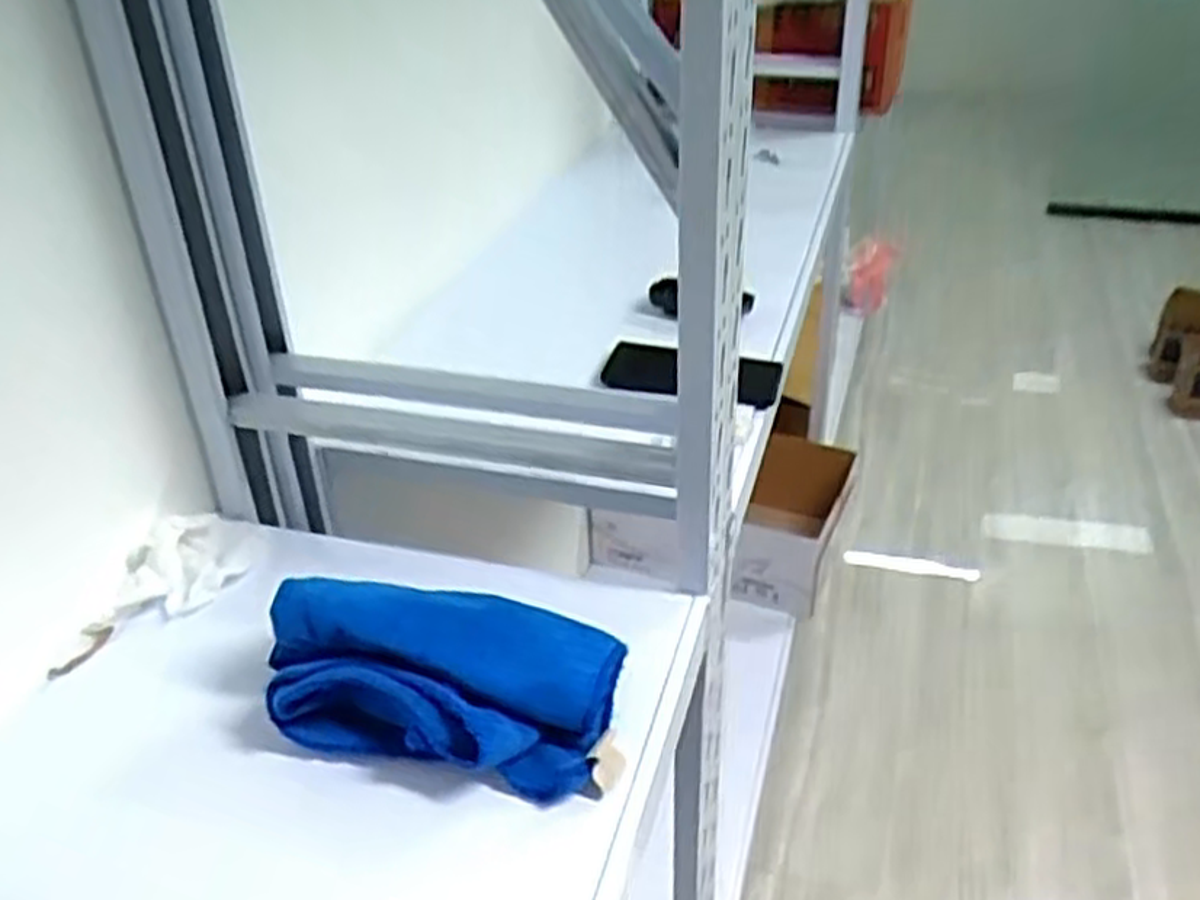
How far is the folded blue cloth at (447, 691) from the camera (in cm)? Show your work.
Endpoints: (273, 639), (612, 718)
True size ≈ 20.9 cm
Apparent size = √((612 − 273)² + (718 − 639)²) = 348 px
Focal length ≈ 1020 px
Depth = focal length × true size / apparent size = 1020 × 20.9 / 348 = 61.3 cm
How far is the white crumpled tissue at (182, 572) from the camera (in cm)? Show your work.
Endpoints: (124, 566), (249, 566)
True size ≈ 8.9 cm
Apparent size = 249 − 124 = 125 px
Depth = focal length × true size / apparent size = 1020 × 8.9 / 125 = 72.6 cm
